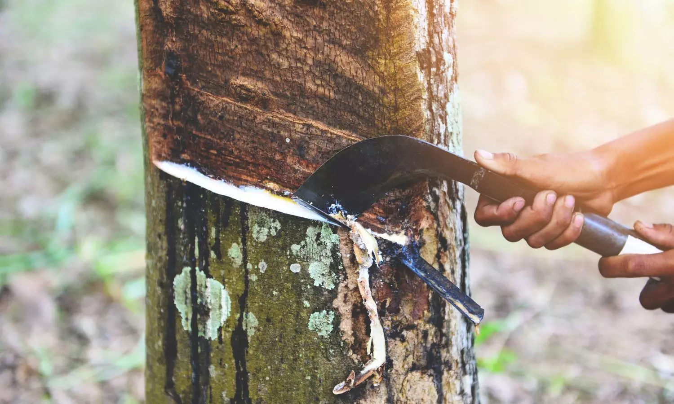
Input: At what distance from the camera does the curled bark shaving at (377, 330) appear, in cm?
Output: About 41.1 cm.
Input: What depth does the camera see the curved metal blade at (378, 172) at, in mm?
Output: About 409 mm.
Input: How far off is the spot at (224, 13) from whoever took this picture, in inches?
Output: About 15.3 in.
